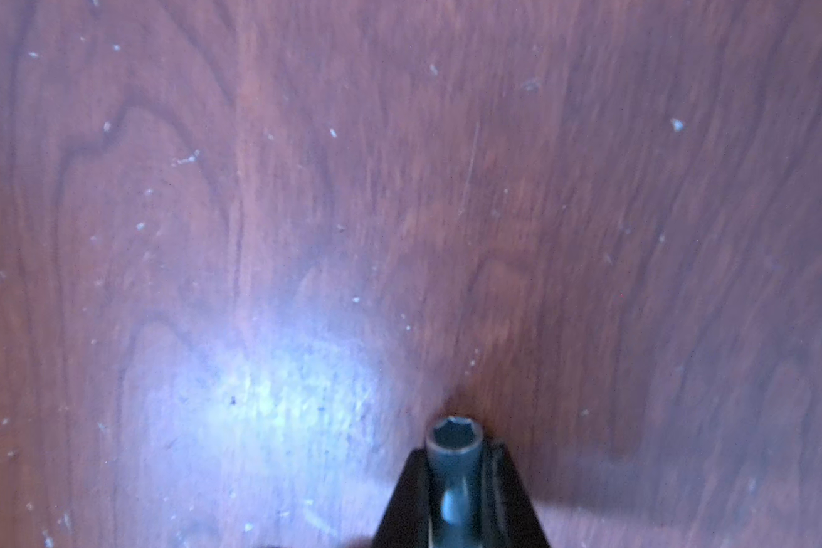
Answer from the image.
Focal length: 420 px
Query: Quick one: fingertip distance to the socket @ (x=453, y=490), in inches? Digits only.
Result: 0.4
